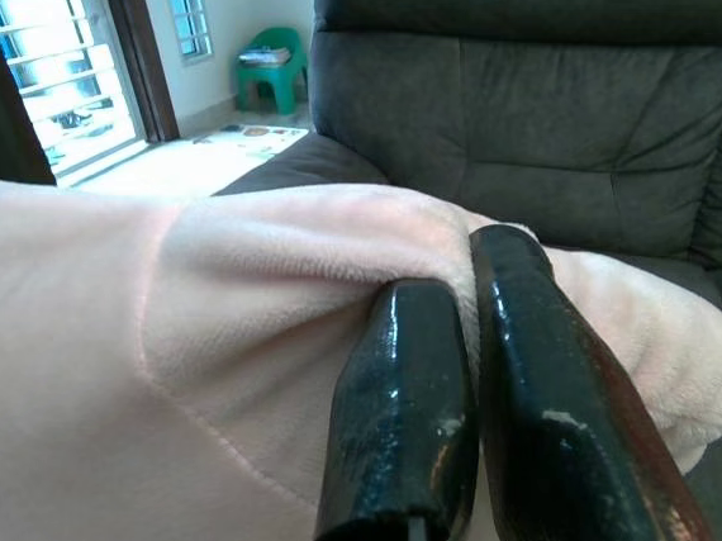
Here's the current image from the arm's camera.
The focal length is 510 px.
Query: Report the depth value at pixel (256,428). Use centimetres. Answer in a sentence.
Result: The estimated depth of pixel (256,428) from the camera is 9.4 centimetres.
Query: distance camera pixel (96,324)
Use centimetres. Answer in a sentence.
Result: Relative to the camera, pixel (96,324) sits at a depth of 10.1 centimetres.
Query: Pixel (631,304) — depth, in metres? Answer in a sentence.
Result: Pixel (631,304) has a depth from the camera of 0.094 metres.
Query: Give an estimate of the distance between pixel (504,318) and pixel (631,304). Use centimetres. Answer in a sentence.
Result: Going straight from pixel (504,318) to pixel (631,304) covers 4.2 centimetres.
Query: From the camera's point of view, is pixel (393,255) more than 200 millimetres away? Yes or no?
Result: no
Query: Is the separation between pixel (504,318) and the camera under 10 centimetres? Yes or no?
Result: yes
